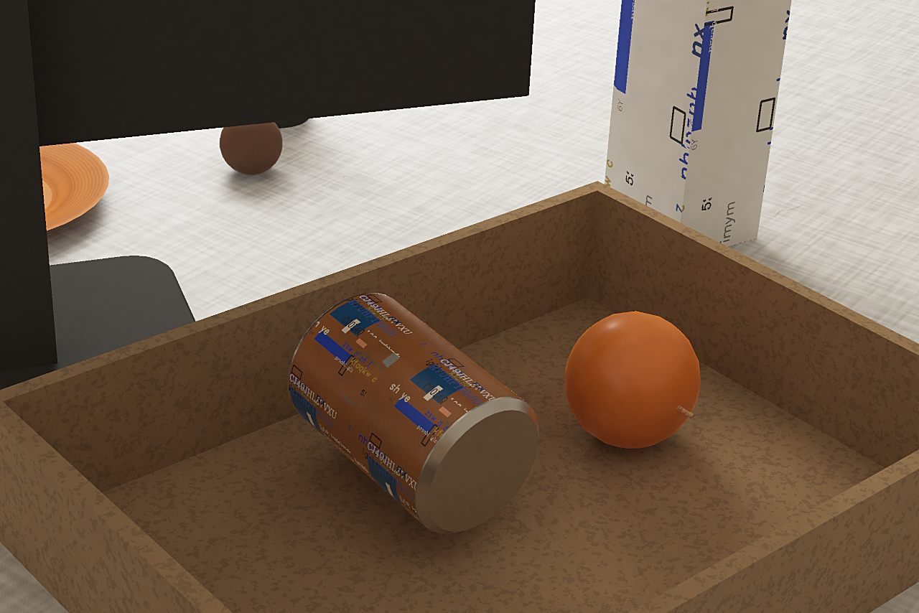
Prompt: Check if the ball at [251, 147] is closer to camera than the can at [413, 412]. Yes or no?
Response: no

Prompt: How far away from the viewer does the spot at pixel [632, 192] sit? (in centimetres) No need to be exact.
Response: 112cm

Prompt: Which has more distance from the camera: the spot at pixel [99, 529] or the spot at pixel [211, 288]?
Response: the spot at pixel [211, 288]

